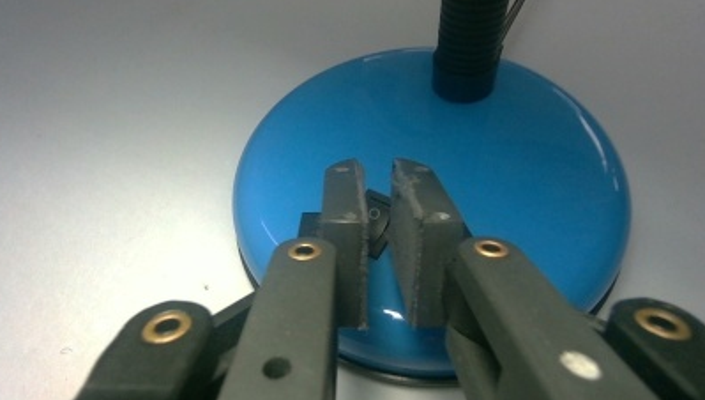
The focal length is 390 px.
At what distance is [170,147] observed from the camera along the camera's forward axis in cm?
18.3

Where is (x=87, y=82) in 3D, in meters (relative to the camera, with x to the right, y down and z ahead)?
(-0.158, -0.070, 0.224)

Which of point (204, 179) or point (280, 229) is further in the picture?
point (204, 179)

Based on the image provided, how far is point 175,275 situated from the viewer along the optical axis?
14.2cm

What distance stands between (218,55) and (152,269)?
0.141 meters

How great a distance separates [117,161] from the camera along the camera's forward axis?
0.594ft

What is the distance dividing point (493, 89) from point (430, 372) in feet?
0.349

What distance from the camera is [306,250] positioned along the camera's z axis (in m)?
0.074

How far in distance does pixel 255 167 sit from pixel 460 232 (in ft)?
0.280

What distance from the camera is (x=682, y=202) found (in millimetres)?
143

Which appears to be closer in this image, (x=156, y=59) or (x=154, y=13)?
(x=156, y=59)

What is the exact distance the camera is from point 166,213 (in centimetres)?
16.0

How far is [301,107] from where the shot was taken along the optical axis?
15.4 centimetres

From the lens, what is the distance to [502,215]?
0.118 meters

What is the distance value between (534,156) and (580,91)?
0.080m

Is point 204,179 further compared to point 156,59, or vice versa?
point 156,59

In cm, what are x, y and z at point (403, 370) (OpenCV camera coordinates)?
(1.5, 4.8, 11.0)

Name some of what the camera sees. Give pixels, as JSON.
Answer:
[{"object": "black switch", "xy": [375, 220]}]
